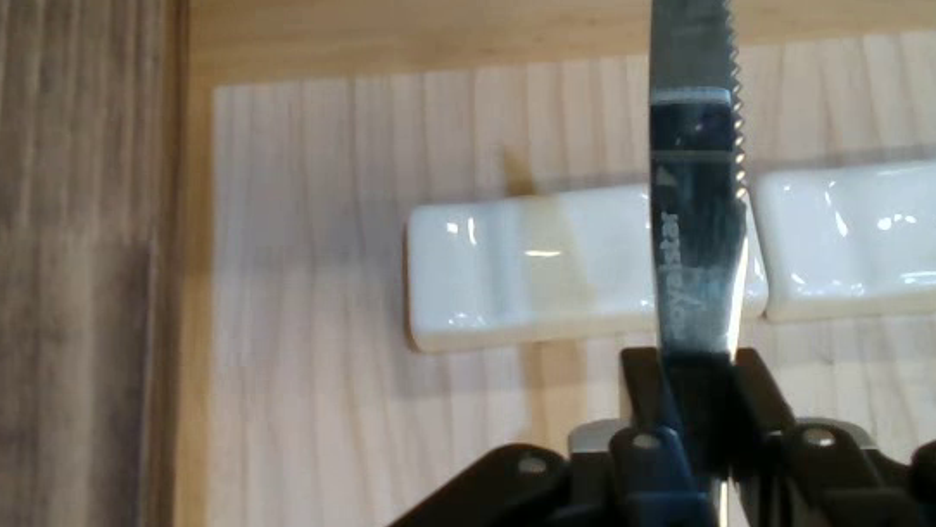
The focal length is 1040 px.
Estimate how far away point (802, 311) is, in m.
0.310
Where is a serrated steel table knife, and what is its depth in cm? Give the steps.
Position in the image: (698, 194)
Opposite edges: (651, 150), (740, 148)
Apparent size = √((740 - 651)² + (150 - 148)²) = 89 px
Actual size ≈ 1.4 cm
Depth = focal length × actual size / apparent size = 1040 × 1.4 / 89 = 16.4 cm
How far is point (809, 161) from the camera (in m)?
0.333
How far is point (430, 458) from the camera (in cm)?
31.6
